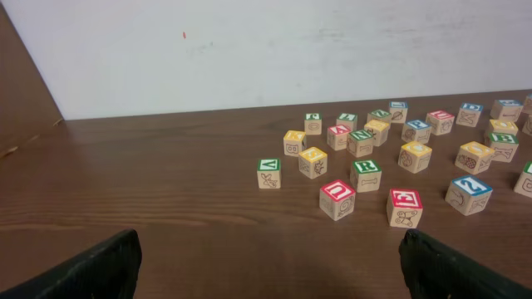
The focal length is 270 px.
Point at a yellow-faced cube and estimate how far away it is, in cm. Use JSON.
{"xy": [312, 157], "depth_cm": 37.7}
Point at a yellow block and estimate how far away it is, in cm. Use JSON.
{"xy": [414, 148], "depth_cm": 37.3}
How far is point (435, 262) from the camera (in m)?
0.07
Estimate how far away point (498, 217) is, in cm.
29.9
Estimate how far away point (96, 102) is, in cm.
63.8
